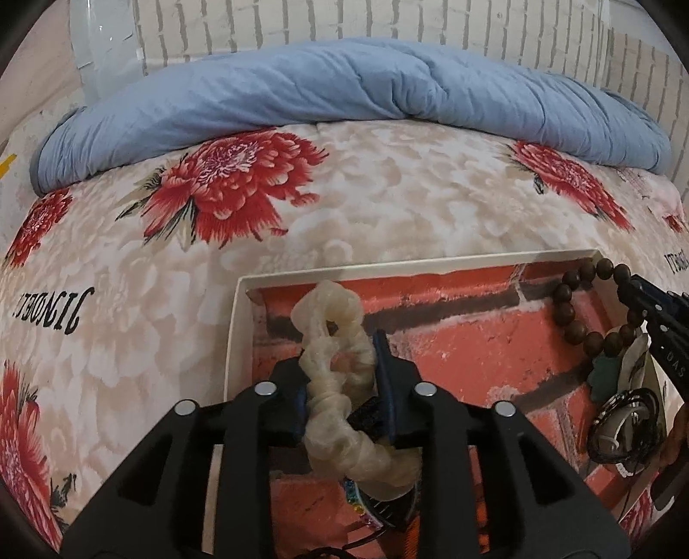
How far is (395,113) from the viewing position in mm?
395

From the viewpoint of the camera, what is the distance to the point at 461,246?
8.64 inches

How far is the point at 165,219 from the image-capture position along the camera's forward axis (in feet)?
0.822

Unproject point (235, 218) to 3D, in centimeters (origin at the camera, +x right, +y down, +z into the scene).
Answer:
(-10.8, -6.0, 24.5)

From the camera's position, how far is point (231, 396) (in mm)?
116

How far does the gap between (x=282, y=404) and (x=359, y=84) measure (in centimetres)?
44.8

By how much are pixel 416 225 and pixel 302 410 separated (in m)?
0.199

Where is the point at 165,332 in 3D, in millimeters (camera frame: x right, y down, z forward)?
(-134, 41, 165)

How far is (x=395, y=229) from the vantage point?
0.231 meters

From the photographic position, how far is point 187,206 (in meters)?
0.255

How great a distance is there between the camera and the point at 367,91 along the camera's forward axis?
356 mm

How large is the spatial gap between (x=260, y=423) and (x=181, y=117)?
0.482m

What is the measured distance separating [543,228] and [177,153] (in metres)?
0.564

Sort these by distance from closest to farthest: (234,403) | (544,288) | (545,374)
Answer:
1. (234,403)
2. (545,374)
3. (544,288)

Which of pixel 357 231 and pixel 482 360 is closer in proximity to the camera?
pixel 482 360

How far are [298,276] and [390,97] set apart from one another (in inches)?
14.91

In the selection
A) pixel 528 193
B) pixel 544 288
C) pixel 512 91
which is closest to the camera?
pixel 544 288

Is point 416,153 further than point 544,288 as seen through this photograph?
Yes

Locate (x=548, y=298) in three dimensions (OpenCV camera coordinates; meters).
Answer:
(0.179, 0.018, 0.184)

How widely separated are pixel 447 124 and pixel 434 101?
6.1 centimetres

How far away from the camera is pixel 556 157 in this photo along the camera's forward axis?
1.260 feet

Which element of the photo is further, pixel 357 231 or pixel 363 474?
pixel 357 231

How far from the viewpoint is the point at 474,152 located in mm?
346
